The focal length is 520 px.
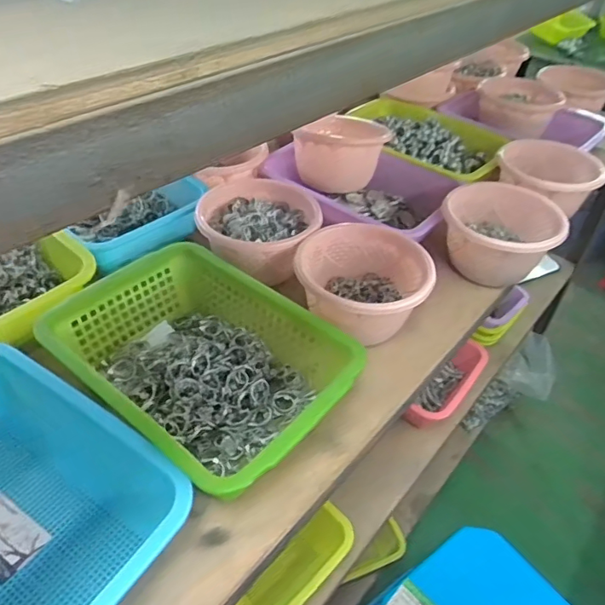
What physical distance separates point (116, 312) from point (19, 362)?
4.53 inches

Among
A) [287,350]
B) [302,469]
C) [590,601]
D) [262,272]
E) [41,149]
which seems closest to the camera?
[41,149]

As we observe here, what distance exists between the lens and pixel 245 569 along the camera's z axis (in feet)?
1.369

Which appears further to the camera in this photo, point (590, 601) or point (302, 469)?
point (590, 601)

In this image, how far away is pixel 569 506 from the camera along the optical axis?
160.0 centimetres

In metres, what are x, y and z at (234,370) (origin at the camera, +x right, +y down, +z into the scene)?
(-0.067, 0.067, 0.517)

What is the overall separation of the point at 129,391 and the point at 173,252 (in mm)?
155

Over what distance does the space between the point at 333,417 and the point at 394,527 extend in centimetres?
73.8

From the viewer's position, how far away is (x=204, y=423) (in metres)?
0.479

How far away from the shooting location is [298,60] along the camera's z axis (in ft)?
0.589

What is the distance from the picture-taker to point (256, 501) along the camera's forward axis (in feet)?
1.459

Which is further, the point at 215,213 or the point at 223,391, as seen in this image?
the point at 215,213

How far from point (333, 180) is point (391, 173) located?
10.7 cm

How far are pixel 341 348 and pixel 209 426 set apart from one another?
0.142 m

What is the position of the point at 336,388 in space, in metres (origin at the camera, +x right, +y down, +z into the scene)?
(0.028, 0.070, 0.426)

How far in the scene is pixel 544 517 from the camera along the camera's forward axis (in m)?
1.593

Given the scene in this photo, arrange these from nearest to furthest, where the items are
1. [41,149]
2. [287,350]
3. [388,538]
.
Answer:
[41,149] < [287,350] < [388,538]

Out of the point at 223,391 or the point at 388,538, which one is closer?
the point at 223,391

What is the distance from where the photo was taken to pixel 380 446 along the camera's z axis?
89.1 centimetres

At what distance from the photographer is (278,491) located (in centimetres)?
45.1

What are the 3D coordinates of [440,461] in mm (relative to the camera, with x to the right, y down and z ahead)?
(356, 411, 1345)

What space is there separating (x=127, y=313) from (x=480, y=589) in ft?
2.423

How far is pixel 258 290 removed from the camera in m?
0.530
